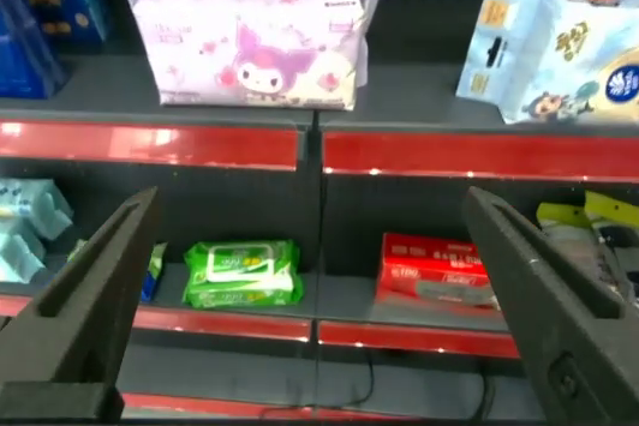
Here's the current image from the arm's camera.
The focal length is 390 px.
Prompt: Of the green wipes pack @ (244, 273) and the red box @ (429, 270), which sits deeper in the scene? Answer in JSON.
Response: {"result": "green wipes pack"}

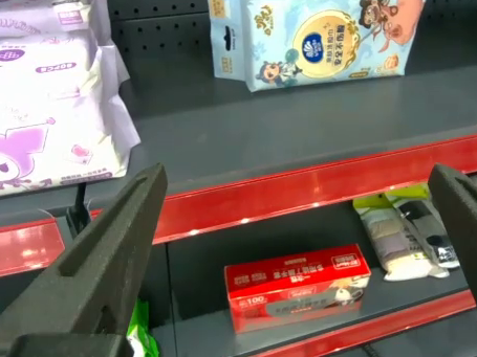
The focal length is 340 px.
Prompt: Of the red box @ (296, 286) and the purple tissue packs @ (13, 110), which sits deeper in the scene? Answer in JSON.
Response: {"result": "red box"}

